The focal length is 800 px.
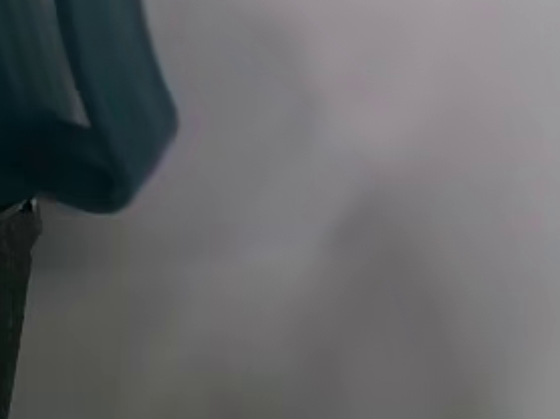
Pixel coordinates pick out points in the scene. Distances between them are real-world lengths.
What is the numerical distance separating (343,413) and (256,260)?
0.03m

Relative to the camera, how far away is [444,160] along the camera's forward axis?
0.16 m

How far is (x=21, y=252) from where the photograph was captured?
3.50 inches

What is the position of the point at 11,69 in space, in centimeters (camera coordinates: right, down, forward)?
(-3.9, -2.0, 11.3)

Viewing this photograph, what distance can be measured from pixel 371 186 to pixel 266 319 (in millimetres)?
35

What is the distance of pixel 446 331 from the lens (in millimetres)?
133

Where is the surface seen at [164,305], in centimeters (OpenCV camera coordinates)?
(-2.0, 1.6, 13.4)

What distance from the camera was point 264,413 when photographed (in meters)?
0.12

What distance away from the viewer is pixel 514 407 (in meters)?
0.12

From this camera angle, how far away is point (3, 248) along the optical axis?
8.4cm

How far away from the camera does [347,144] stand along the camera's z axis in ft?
0.53

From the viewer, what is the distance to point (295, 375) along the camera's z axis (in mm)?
129

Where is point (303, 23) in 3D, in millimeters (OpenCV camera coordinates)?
(5, -43, 184)

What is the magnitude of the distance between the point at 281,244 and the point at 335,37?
59 mm

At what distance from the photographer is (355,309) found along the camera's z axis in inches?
5.37
